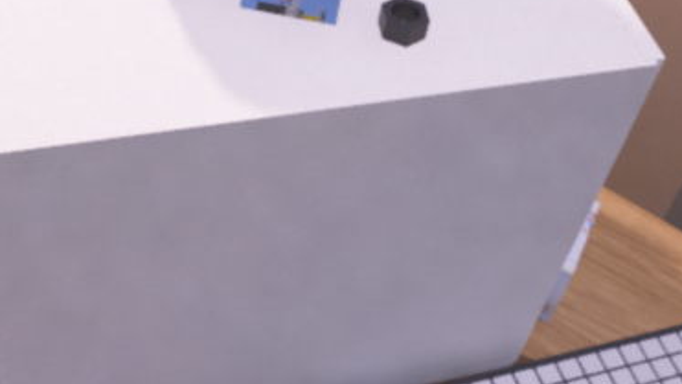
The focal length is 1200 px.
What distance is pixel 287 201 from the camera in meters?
0.69

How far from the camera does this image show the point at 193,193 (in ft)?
2.16

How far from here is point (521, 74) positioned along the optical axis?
2.236 ft

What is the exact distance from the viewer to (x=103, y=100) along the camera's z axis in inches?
24.46

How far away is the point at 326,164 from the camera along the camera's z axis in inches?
26.66

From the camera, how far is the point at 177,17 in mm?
670

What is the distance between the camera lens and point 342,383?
88.2cm
